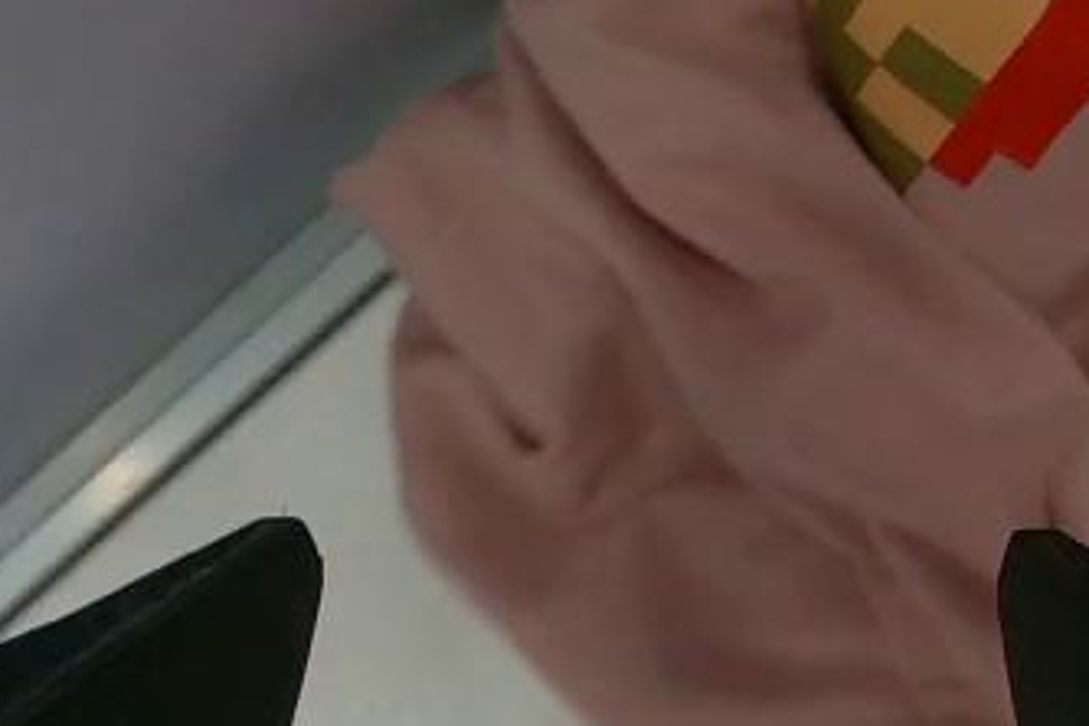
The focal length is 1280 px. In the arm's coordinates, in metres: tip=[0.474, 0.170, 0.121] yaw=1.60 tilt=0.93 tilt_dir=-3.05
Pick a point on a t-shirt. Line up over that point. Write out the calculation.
T-shirt: at (972, 354)
Going straight down, the gripper lands at: (701, 523)
Error right in the picture ~ 0.043 m
Error up in the picture ~ 0.027 m
Picture right, in the arm's axes = (cos(yaw), sin(yaw)) = (cos(1.60), sin(1.60)) = (-0.029, 1.000)
Picture up, in the arm's axes = (-sin(yaw), cos(yaw)) = (-1.000, -0.029)
Move = error right * picture right + error up * picture up = 0.043 * (-0.029, 1.000) + 0.027 * (-1.000, -0.029) = (-0.028, 0.042) m
New position = tip + move = (0.474, 0.170) + (-0.028, 0.042) = (0.446, 0.212) m
Distance to move = sqrt((-0.028)**2 + 0.042**2) = 0.050 m
Already lined up (within 0.02 m)? 0.050 >= 0.02, so no
